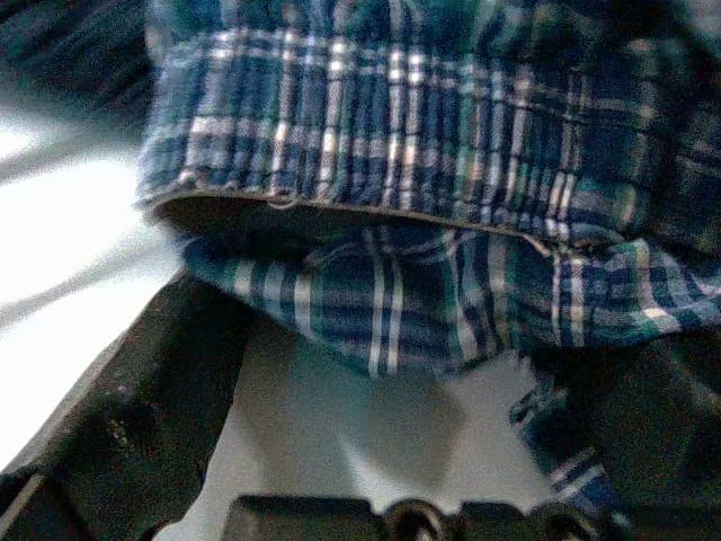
Tell me the distance between the camera and the plaid hem seen at [372, 293]. Use cm.

6.9 cm

what is distance of the surface at [514, 127] to the camera
Use cm.

6.2 cm

Find the distance between the surface at [395, 88] and the camera. Use cm.

6.3 cm

Camera distance of the surface at [619, 369] (cm)?

7.2 cm

What's the range from the camera to the surface at [525, 200] (cm)?

6.4 cm

Tell me the distance between the camera and the surface at [639, 293]. Use cm.

6.5 cm

what is distance of the surface at [439, 153] to the camera
Use cm.

6.2 cm

